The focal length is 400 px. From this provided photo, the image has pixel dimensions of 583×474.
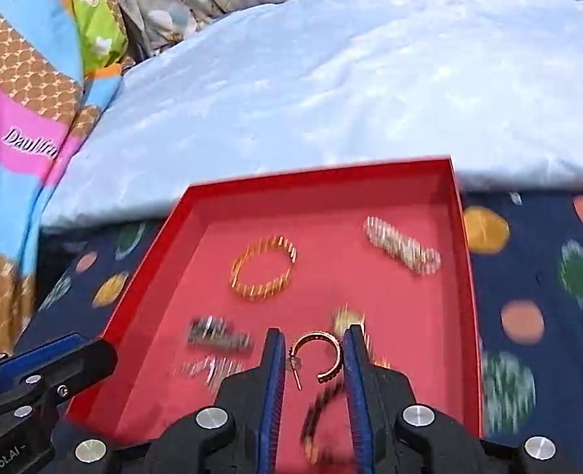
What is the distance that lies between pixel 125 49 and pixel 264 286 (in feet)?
2.928

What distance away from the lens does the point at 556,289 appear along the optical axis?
0.232 m

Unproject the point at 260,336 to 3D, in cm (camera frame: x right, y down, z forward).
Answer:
(-2.3, 7.1, 28.1)

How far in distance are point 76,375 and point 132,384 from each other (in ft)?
0.477

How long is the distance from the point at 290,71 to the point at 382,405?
56.7cm

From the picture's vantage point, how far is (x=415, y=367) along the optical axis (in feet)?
0.750

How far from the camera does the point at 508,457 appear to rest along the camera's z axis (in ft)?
0.208

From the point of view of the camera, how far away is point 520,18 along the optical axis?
0.603m

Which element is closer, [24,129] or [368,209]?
[368,209]

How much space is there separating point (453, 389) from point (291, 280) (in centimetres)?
15.1

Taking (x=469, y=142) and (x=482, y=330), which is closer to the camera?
(x=482, y=330)

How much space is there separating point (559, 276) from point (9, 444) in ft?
1.040

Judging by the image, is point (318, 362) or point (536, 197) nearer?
point (318, 362)

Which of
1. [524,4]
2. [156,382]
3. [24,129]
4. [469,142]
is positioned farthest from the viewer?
[524,4]

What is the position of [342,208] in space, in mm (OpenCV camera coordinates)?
(45, -25, 349)

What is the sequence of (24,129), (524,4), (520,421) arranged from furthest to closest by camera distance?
1. (524,4)
2. (24,129)
3. (520,421)

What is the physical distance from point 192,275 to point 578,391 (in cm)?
31.5

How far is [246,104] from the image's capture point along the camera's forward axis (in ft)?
1.688

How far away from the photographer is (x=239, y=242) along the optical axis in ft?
1.192

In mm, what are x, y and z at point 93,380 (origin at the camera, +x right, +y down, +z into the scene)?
(-89, 63, 154)

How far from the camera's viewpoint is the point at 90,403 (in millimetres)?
230

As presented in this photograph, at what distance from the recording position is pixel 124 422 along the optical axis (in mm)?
251

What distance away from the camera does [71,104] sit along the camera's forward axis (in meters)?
0.618
